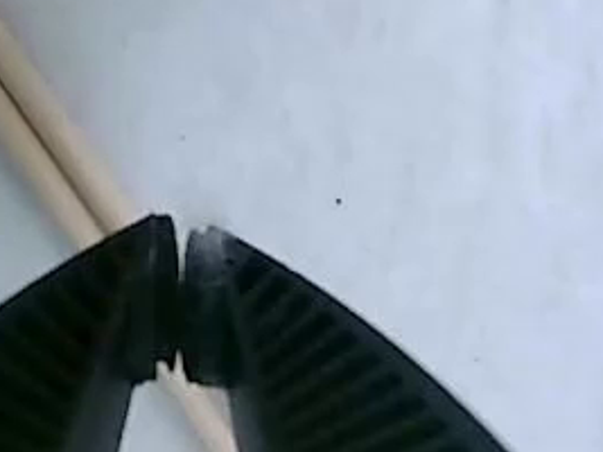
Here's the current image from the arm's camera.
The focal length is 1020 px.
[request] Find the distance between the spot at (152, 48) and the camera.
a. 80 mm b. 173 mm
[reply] b. 173 mm
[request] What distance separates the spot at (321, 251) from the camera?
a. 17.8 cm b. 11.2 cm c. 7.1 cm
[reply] a. 17.8 cm
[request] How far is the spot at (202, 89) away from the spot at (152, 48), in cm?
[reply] 1.1 cm
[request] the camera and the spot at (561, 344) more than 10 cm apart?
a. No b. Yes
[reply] b. Yes
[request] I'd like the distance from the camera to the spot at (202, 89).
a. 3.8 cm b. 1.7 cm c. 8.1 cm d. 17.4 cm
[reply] d. 17.4 cm
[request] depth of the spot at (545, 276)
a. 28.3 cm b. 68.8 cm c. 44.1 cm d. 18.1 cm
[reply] d. 18.1 cm
